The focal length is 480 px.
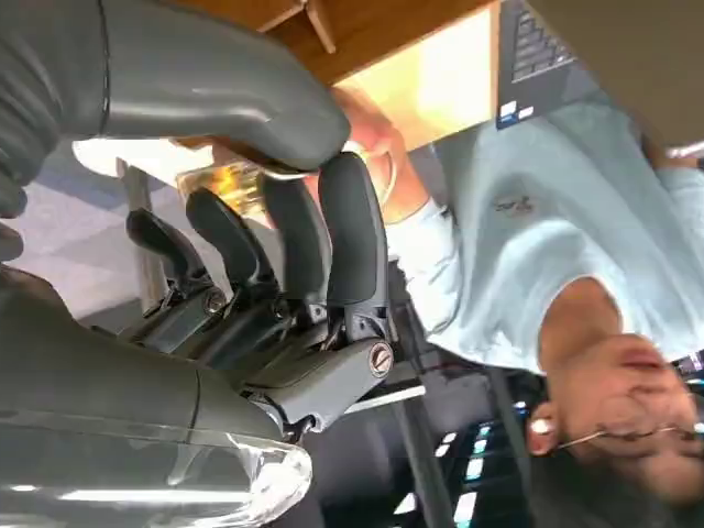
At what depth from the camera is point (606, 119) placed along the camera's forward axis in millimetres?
742

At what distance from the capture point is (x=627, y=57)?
256mm

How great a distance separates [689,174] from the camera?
2.333ft

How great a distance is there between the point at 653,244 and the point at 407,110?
1.374 ft

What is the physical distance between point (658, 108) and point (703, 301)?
1.834 feet

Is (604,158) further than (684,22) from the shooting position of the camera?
Yes

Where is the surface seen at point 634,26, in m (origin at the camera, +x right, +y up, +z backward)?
(0.160, 0.135, -0.271)

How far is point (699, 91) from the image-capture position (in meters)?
0.22

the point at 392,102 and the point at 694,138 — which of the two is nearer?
the point at 694,138

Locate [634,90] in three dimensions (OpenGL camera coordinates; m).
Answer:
(0.140, 0.086, -0.238)

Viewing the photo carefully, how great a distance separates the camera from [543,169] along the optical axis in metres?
0.70

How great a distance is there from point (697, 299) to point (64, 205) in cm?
204.9

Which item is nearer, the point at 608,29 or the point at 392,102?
the point at 608,29

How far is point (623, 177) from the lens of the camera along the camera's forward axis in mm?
711

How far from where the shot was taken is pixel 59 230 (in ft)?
6.68

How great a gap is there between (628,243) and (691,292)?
0.10 metres

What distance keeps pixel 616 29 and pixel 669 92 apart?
7.2 centimetres

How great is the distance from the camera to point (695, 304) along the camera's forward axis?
652 mm

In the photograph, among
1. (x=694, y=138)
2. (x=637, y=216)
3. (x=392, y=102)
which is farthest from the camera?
(x=637, y=216)

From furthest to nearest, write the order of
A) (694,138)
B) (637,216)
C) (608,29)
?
(637,216) → (608,29) → (694,138)

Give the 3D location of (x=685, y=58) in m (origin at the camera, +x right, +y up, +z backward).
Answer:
(0.167, 0.103, -0.239)

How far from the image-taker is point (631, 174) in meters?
0.71

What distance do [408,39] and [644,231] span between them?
603 millimetres
